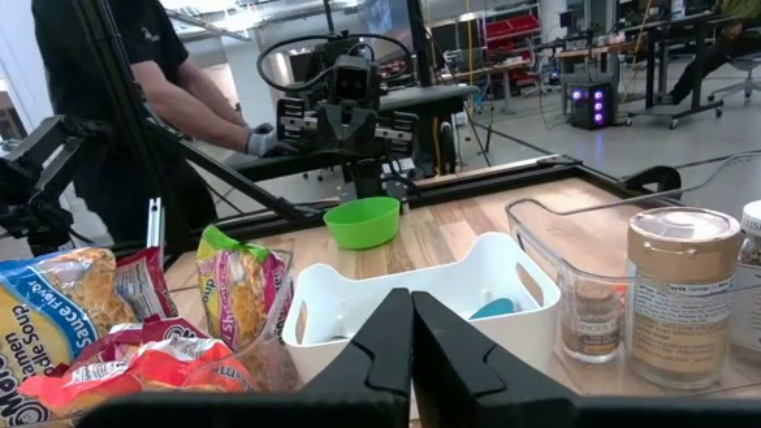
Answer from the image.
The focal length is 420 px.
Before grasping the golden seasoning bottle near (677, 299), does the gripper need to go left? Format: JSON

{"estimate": false}

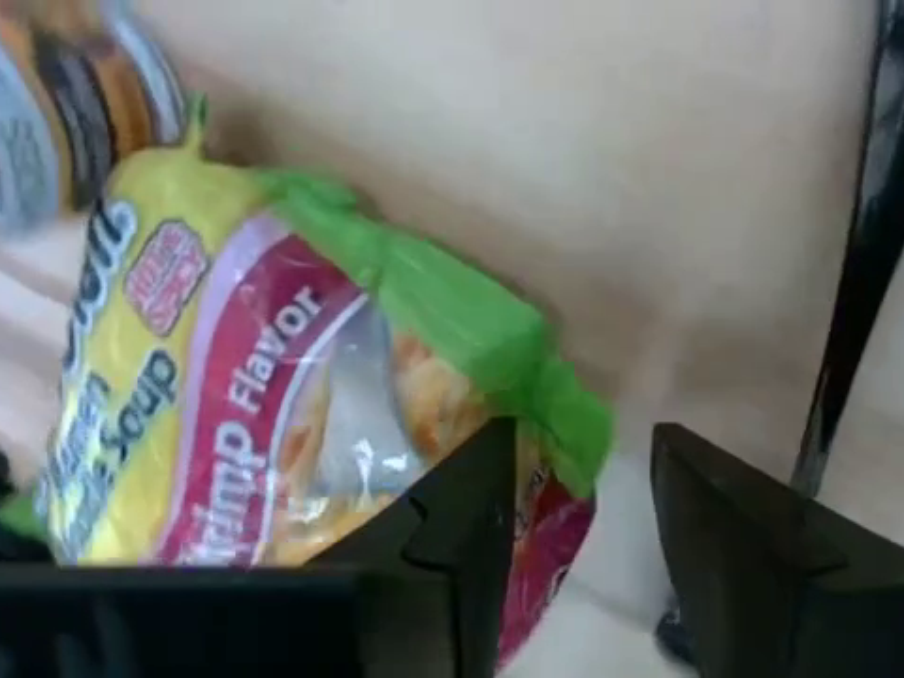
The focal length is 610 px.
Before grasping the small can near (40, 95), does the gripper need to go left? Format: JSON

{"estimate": true}

